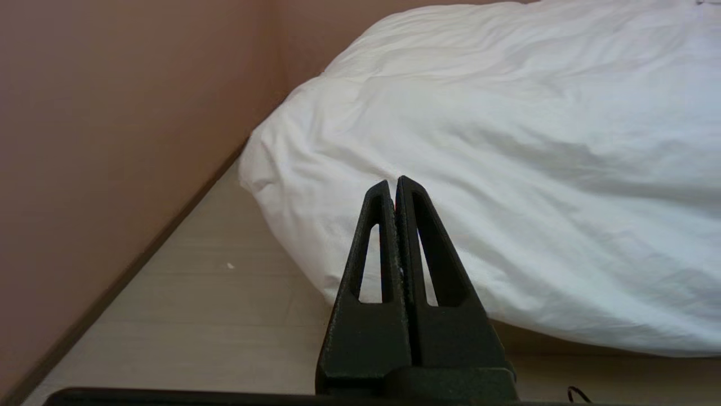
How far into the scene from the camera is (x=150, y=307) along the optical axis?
1.09 m

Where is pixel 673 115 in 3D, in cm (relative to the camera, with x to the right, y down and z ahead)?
(41.9, -12.4, 48.6)

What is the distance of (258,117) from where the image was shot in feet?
7.02

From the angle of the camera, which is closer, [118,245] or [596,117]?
[596,117]

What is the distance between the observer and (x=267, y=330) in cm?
99.1

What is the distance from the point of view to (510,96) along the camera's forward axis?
0.53 metres

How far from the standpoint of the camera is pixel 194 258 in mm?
1201

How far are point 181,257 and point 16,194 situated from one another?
45.0 centimetres

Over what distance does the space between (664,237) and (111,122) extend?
142.2cm

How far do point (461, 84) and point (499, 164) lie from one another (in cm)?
15.3

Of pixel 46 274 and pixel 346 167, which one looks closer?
pixel 346 167

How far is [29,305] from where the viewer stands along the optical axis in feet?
3.02

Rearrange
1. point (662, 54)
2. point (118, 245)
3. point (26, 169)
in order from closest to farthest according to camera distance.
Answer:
point (662, 54), point (26, 169), point (118, 245)

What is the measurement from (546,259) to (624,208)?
0.430 ft

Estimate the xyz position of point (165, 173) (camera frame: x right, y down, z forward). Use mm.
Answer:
(-755, -132, 1407)

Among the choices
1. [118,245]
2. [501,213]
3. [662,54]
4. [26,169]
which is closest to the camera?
[501,213]

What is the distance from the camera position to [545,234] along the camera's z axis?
459 millimetres

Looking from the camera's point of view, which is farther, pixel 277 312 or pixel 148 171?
pixel 148 171

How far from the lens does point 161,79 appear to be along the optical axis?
1.36m

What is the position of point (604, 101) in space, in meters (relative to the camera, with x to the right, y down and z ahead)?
(0.344, -0.150, 0.514)

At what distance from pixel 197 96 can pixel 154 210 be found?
1.738 ft

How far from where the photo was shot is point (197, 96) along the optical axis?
156.0 centimetres

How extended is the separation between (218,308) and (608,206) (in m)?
0.99
